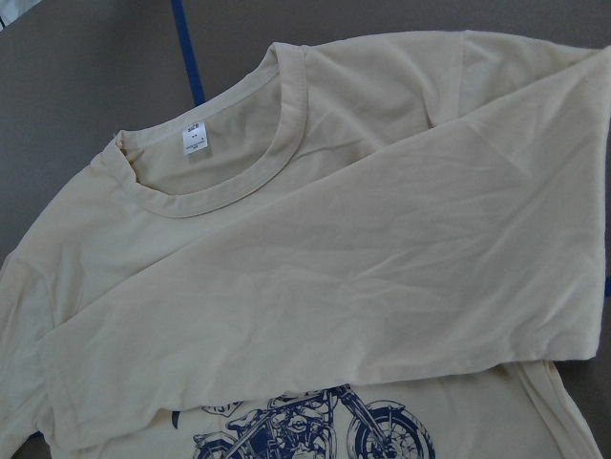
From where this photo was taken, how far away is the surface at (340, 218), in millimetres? It's about 284 millimetres away.
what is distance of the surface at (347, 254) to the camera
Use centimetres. Estimated at 28.0 centimetres.
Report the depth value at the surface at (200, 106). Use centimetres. Its depth is about 34.6 centimetres.
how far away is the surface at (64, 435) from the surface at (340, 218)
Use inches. roughly 11.6 inches
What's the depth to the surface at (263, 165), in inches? Somewhere near 12.5 inches.
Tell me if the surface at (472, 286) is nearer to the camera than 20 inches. yes
